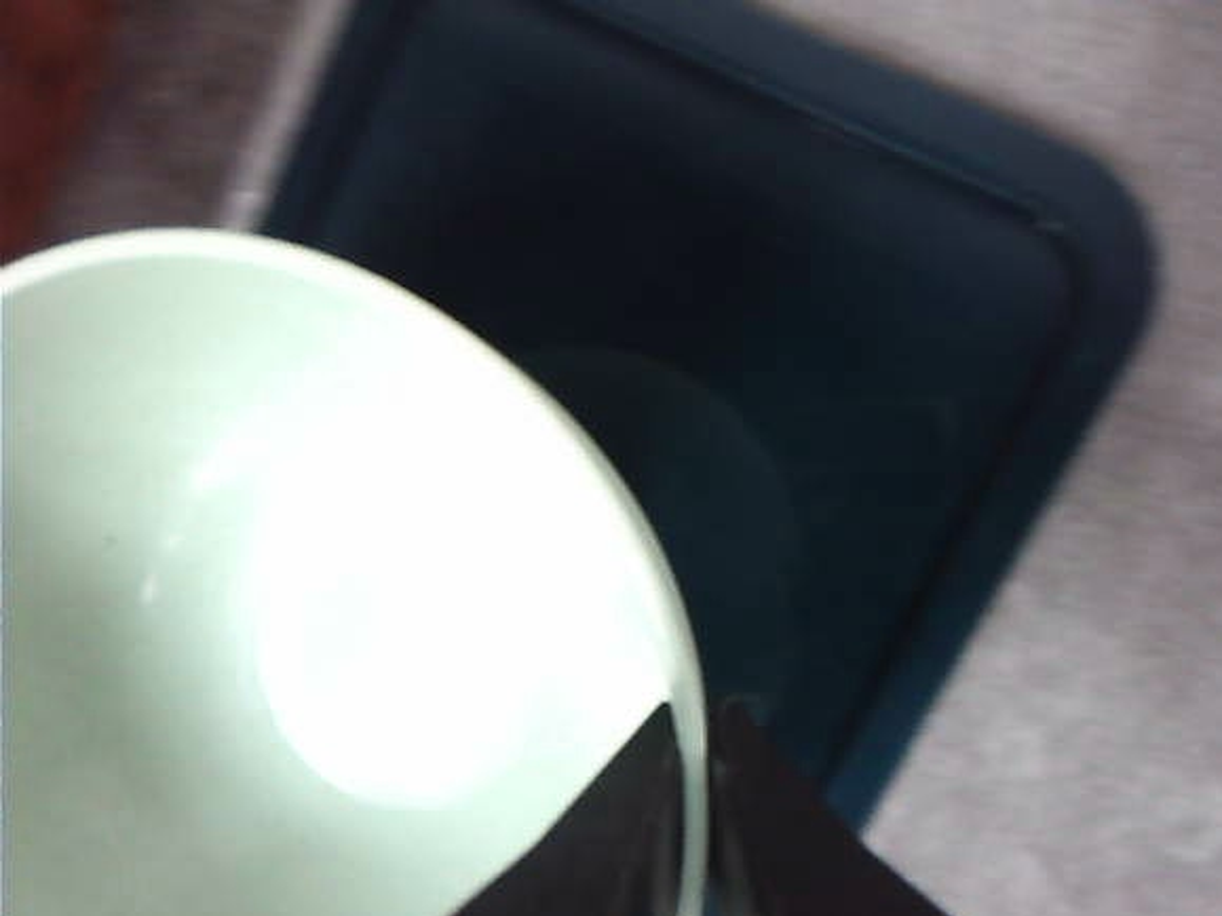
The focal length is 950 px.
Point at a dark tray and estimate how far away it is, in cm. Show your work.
Pixel: (836, 304)
Opposite edges: (311, 118), (1028, 521)
Size in pixels = √((1028 - 311)² + (521 - 118)²) = 822 px
Physical size ≈ 15.6 cm
Depth = focal length × physical size / size in pixels = 950 × 15.6 / 822 = 18.0 cm
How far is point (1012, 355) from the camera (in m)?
0.167
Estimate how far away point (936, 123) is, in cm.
16.3
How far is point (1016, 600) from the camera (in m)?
0.173
